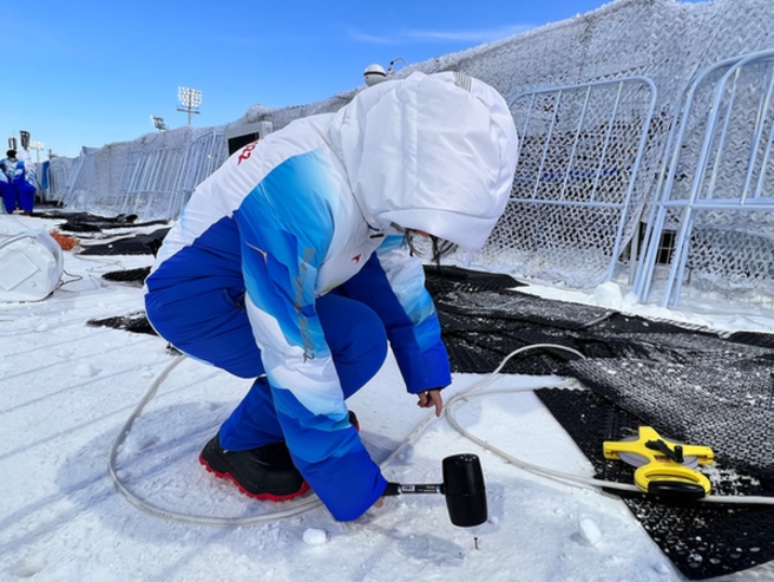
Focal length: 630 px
The estimated distance from the black snow boot @ 256,470 to the jacket hood @ 428,155 is eighty-three centimetres.
The yellow tool @ 663,464 lies at a distance from the black rubber mallet @ 456,490 of about fifty-seven centimetres.
As for the black rubber mallet @ 456,490 and the yellow tool @ 663,464, the farther away is the yellow tool.
The distance between the lens and the jacket hood @ 428,155 is one hundred thirteen centimetres.
